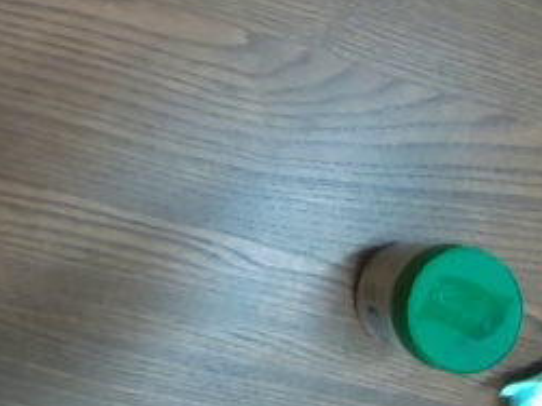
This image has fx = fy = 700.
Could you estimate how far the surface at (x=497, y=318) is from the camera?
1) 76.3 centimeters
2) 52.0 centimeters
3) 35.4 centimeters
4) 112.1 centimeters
3
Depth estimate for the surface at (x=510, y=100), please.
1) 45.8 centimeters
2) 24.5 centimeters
1
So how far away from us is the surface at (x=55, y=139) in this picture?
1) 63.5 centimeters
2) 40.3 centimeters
2
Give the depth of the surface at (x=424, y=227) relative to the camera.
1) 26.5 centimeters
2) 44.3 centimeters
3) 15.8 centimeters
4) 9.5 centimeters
2
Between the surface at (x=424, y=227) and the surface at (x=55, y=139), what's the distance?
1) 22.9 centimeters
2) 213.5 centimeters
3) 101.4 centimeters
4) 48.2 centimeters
1
